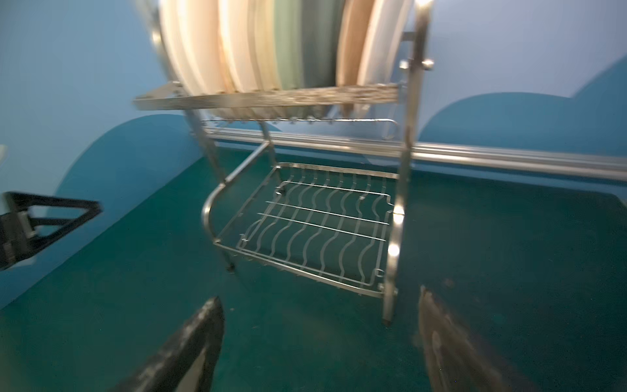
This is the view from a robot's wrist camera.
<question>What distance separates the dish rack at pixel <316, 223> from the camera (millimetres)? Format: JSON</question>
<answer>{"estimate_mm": 507}</answer>
